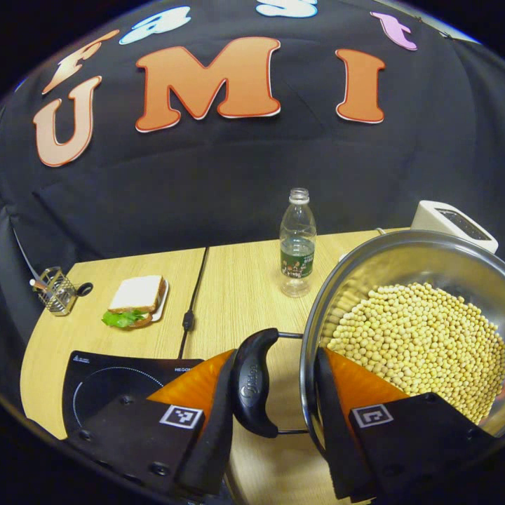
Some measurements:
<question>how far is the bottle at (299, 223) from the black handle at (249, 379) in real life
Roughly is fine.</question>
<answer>279 mm</answer>
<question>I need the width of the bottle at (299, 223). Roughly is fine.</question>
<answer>57 mm</answer>
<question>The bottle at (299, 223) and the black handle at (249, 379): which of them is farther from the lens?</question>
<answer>The bottle</answer>
